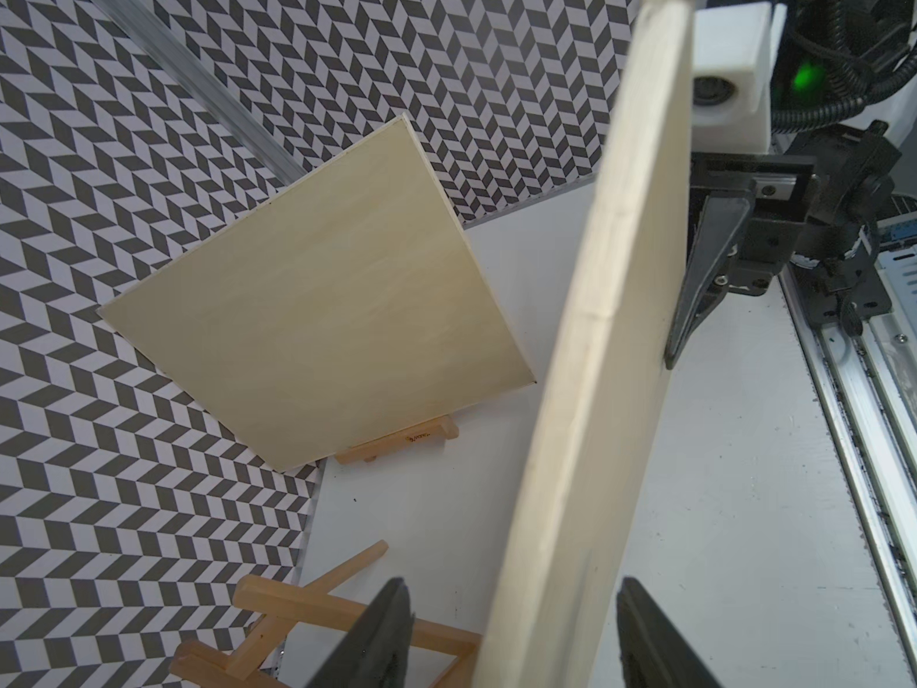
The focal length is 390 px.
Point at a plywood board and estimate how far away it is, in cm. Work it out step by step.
Pixel: (324, 325)
Edges: (252, 212), (365, 441)
Size in pixels = sqrt((365 - 252)^2 + (441 - 212)^2) = 255 px
Actual size ≈ 27.5 cm
Depth = focal length * actual size / size in pixels = 390 * 27.5 / 255 = 42.1 cm
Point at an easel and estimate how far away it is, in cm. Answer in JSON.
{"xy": [289, 604], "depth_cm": 27.7}
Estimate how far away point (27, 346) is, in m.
0.414
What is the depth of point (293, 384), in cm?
44.6
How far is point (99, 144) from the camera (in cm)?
50.1
